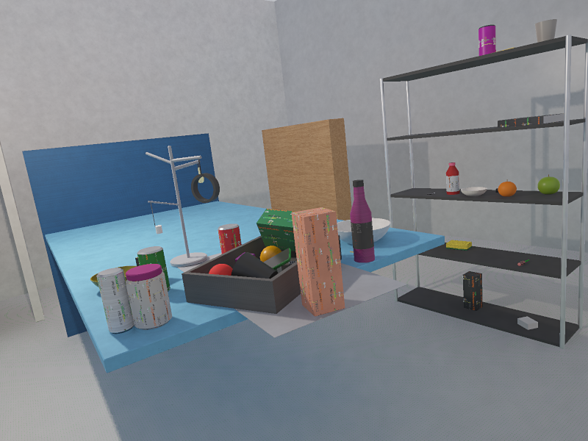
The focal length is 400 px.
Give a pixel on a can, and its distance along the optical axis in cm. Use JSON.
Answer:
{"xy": [115, 300], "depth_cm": 85.2}

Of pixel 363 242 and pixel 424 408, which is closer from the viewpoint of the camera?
pixel 363 242

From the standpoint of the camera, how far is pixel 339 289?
33.45 inches

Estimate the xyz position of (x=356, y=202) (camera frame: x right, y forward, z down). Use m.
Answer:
(0.175, 1.125, -0.050)

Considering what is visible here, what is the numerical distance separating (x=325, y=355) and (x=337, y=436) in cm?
51.1

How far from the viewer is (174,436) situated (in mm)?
1432

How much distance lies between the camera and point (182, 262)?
4.309ft

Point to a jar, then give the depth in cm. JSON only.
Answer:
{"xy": [148, 296], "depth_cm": 85.3}

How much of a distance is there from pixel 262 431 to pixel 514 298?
155.7cm

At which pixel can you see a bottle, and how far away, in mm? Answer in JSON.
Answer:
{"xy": [361, 226], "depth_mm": 1122}

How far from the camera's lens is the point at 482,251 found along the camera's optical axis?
2.033 meters

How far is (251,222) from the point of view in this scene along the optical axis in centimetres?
191.4

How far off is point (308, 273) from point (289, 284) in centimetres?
11.1

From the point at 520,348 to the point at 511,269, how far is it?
33.6cm

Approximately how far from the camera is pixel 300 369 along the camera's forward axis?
1.758 metres

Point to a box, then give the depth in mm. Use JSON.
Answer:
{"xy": [318, 260], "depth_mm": 822}

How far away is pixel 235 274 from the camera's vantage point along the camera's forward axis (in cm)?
96.4

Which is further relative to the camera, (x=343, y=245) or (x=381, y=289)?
(x=343, y=245)

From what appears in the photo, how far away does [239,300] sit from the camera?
91.6cm

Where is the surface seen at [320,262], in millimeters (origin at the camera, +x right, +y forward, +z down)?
(53, 823, 84)
